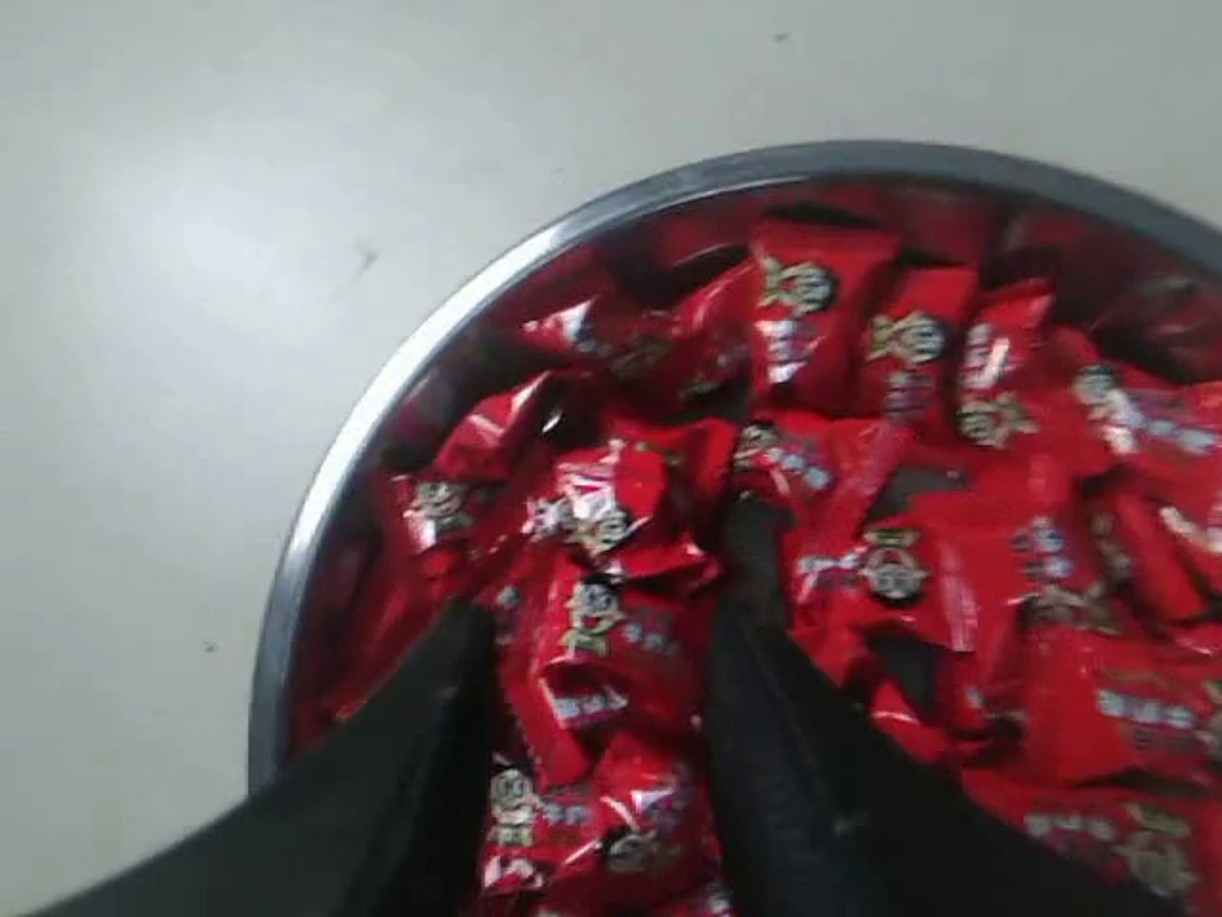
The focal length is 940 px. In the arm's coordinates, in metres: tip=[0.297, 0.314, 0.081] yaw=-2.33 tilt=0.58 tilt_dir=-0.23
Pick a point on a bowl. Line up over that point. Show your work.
Bowl: pixel (1135, 262)
Where the gripper would land: (733, 618)
Error right in the picture ≈ 0.078 m
Error up in the picture ≈ 0.069 m
Picture right, in the arm's axes = (cos(yaw), sin(yaw)) = (cos(-2.33), sin(-2.33)) = (-0.688, -0.725)
Picture up, in the arm's axes = (-sin(yaw), cos(yaw)) = (0.725, -0.688)
Move = error right × picture right + error up × picture up = 0.078 × (-0.688, -0.725) + 0.069 × (0.725, -0.688) = (-0.004, -0.104) m
Goal = tip + move = (0.297, 0.314) + (-0.004, -0.104) = (0.293, 0.210) m
Distance to move = √((-0.004)² + (-0.104)²) = 0.104 m
Lined up before moving (within 0.02 m)? 0.104 ≥ 0.02, so no
